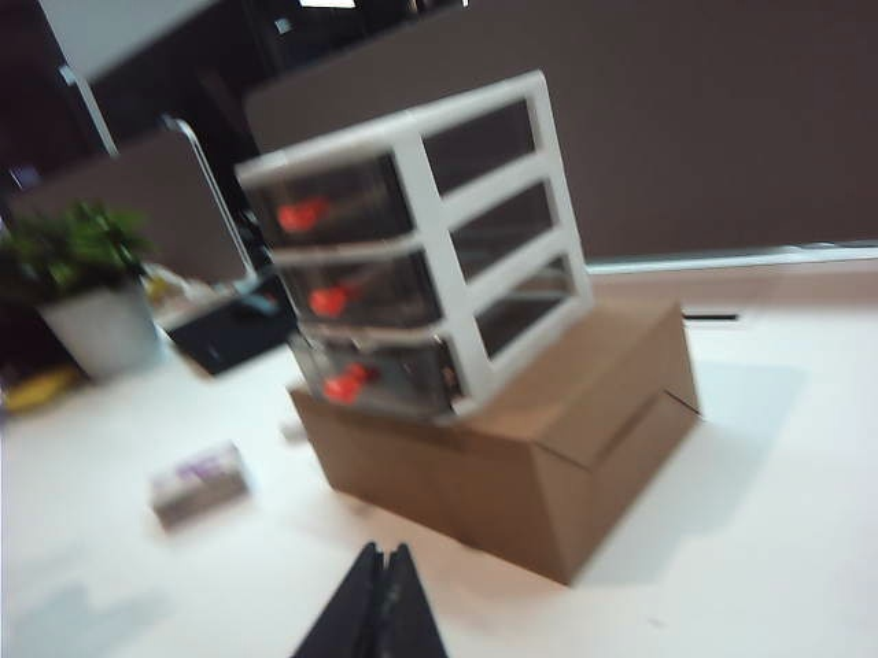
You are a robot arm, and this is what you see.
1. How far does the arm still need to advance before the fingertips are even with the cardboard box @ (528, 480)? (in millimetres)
172 millimetres from the fingertips.
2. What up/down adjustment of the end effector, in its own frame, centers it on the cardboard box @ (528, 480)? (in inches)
It's 6.1 inches down in the gripper's frame.
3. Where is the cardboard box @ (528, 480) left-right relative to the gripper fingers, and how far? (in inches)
Probably 1.9 inches right.
